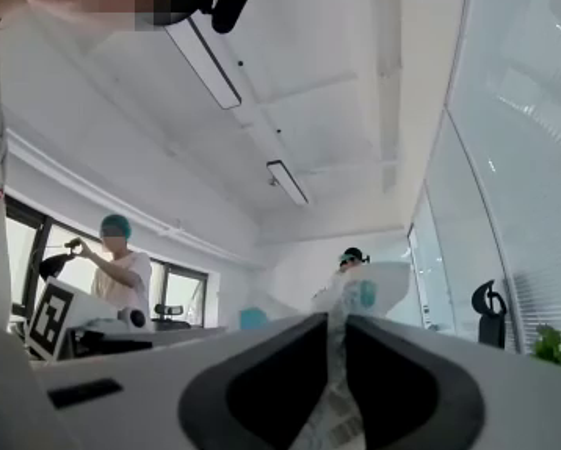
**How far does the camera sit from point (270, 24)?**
About 1.79 m from the camera.

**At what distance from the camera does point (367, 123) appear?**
Looks like 2.83 m.

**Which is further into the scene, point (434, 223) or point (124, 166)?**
Point (124, 166), it's more distant.

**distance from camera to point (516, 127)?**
It's about 0.60 m away.

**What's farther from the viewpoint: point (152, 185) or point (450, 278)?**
I think point (152, 185).

